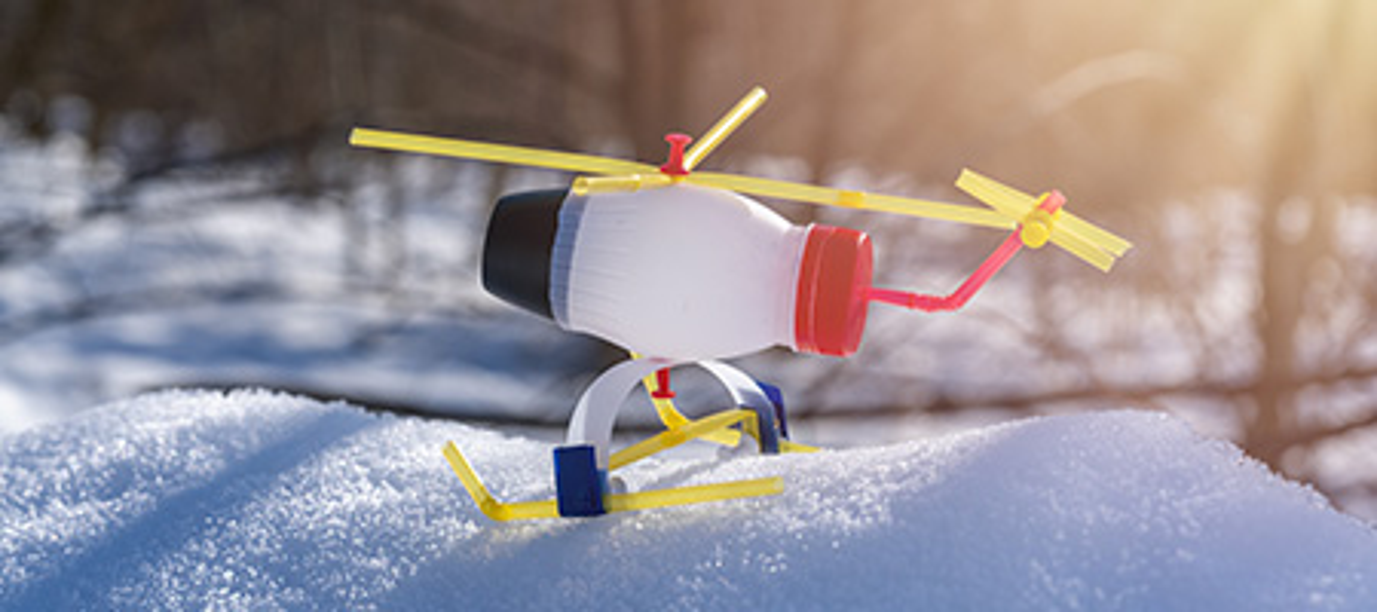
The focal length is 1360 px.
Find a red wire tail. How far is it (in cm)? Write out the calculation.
Position in the image: (956, 295)
Endpoints: (873, 301), (1020, 246)
Span in the image = √((1020 - 873)² + (301 - 246)²) = 157 px
Real span ≈ 4.1 cm
Depth = focal length · real span / span in the image = 1360 · 4.1 / 157 = 35.5 cm
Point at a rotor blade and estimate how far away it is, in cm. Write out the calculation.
Position in the image: (849, 200)
Endpoints: (686, 179), (1011, 221)
Span in the image = √((1011 - 686)² + (221 - 179)²) = 328 px
Real span ≈ 9.1 cm
Depth = focal length · real span / span in the image = 1360 · 9.1 / 328 = 37.7 cm
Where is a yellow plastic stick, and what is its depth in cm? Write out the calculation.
Position in the image: (607, 500)
Endpoints: (469, 494), (781, 491)
Span in the image = √((781 - 469)² + (494 - 491)²) = 312 px
Real span ≈ 8.4 cm
Depth = focal length · real span / span in the image = 1360 · 8.4 / 312 = 36.6 cm
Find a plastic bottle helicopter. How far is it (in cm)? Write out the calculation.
Position in the image: (705, 292)
Endpoints: (491, 292), (1127, 243)
Span in the image = √((1127 - 491)² + (292 - 243)²) = 638 px
Real span ≈ 17.2 cm
Depth = focal length · real span / span in the image = 1360 · 17.2 / 638 = 36.7 cm
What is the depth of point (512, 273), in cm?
38.7
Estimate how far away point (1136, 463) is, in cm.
33.3
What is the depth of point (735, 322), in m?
0.36
